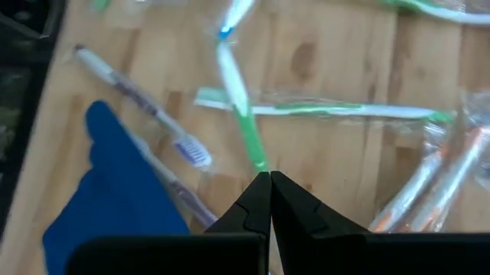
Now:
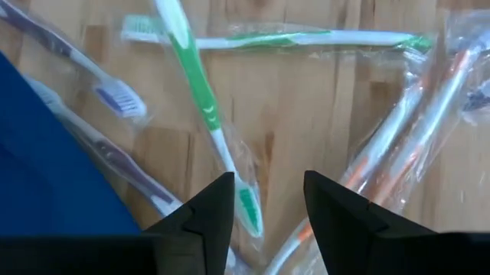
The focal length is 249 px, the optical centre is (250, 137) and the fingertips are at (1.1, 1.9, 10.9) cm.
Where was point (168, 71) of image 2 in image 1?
[229, 130]
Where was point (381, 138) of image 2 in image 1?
[403, 198]
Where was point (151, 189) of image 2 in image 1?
[209, 221]
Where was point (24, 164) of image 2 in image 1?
[121, 196]
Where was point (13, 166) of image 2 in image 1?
[113, 197]
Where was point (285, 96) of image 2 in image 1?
[322, 155]
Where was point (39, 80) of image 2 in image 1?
[133, 131]
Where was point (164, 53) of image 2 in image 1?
[227, 116]
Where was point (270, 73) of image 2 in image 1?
[310, 136]
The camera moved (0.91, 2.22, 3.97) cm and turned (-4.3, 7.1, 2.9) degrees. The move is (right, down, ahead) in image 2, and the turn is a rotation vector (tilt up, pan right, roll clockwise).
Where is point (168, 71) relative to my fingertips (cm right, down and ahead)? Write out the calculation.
Same point in image 1: (229, 130)
Lens distortion: small
With the camera's turn undone = (229, 130) rotated by (4.3, -7.1, -2.9) degrees = (196, 113)
Disparity in y = 113 - 71 = 42 px
Pixels from centre = 113 - 137 = -24 px
Depth = (focal length * move down - pixels from centre * move ahead) / disparity = (249 * 2.22 - (-24) * 3.97) / 42 = (552.78 - (-95.28)) / 42 = 648.06 / 42 = 15.4 cm
Right of the camera = (x - centre x) * depth / focal length = (168 - 250) * 15.4 / 249 = -5.1 cm
Down from the camera = (y - centre y) * depth / focal length = (71 - 137) * 15.4 / 249 = -4.1 cm
Offset = (right, down, depth) - fingertips = (-5.1, -4.1, 15.4) - (1.1, 1.9, 10.9) = (-6.2, -6.0, 4.5) cm
Between the fingers? no
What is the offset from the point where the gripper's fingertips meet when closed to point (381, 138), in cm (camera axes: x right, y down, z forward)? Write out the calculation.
Same point in image 1: (403, 198)
Lens distortion: small
With the camera's turn undone = (403, 198) rotated by (4.3, -7.1, -2.9) degrees = (364, 169)
Disparity in y = 169 - 138 = 31 px
Pixels from centre = 169 - 137 = 32 px
Depth = (focal length * move down - pixels from centre * move ahead) / disparity = (249 * 2.22 - 32 * 3.97) / 31 = (552.78 - 127.04) / 31 = 425.74 / 31 = 13.7 cm
Right of the camera = (x - centre x) * depth / focal length = (381 - 250) * 13.7 / 249 = 7.2 cm
Down from the camera = (y - centre y) * depth / focal length = (138 - 137) * 13.7 / 249 = 0.1 cm
Offset = (right, down, depth) - fingertips = (7.2, 0.1, 13.7) - (1.1, 1.9, 10.9) = (6.1, -1.8, 2.8) cm
Between the fingers? no
